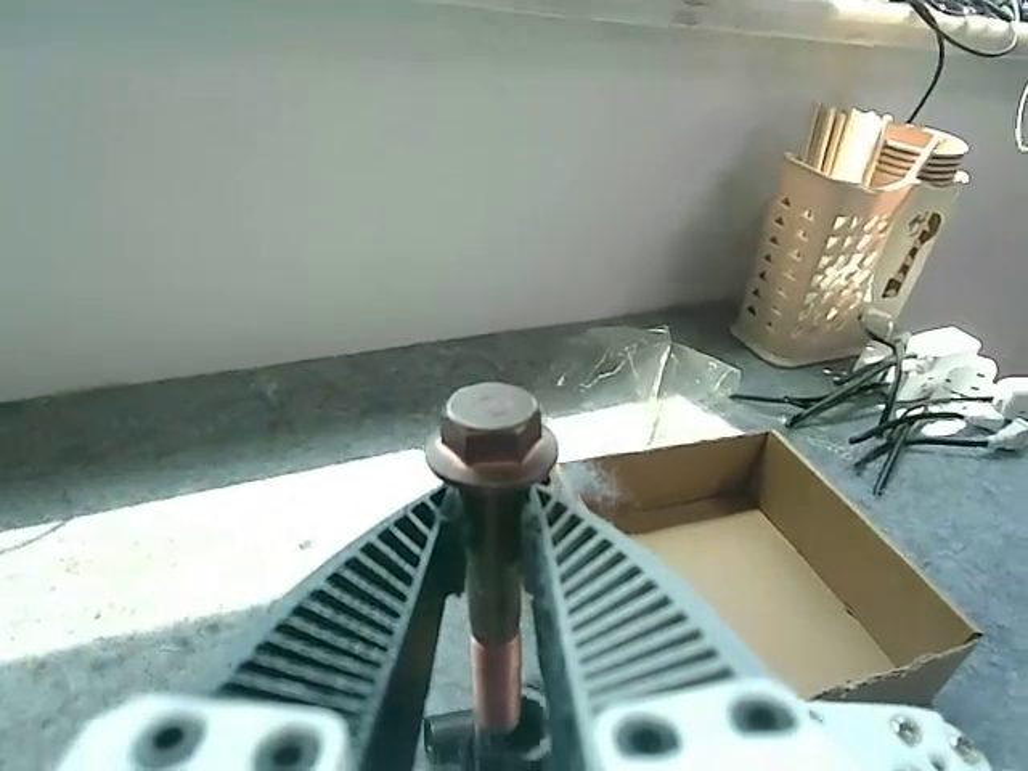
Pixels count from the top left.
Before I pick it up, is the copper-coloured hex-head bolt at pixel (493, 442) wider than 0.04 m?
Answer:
no
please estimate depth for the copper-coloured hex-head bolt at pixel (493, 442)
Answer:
around 0.111 m
